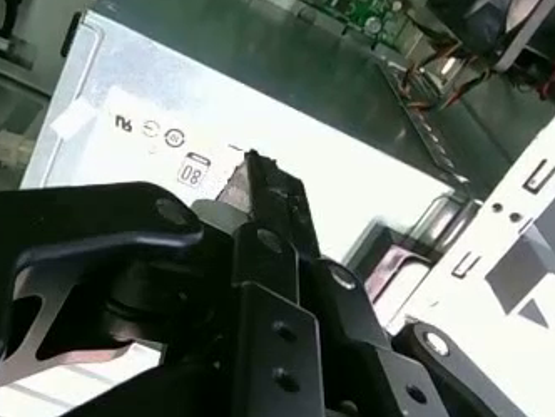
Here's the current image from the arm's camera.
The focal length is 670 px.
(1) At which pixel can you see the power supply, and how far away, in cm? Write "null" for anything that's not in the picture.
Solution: (249, 62), 23.2 cm
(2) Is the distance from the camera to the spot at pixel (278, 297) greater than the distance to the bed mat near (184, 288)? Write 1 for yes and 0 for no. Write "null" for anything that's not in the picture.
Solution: null
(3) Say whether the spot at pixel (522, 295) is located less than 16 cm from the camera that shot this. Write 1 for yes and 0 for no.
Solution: 0
